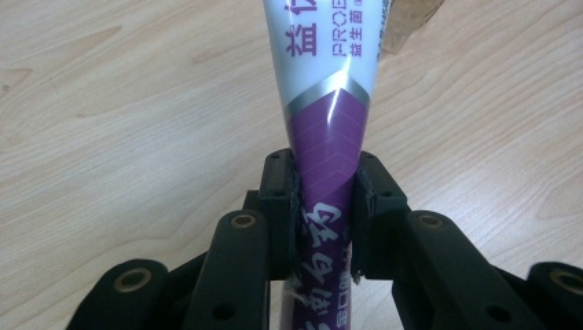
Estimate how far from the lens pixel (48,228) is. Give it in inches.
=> 7.8 in.
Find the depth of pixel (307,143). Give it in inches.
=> 3.3 in.
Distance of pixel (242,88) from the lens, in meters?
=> 0.220 m.
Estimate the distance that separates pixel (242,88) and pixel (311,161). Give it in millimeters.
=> 152 mm.
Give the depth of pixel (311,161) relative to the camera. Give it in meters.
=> 0.084 m.
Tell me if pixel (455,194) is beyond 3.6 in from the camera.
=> Yes.
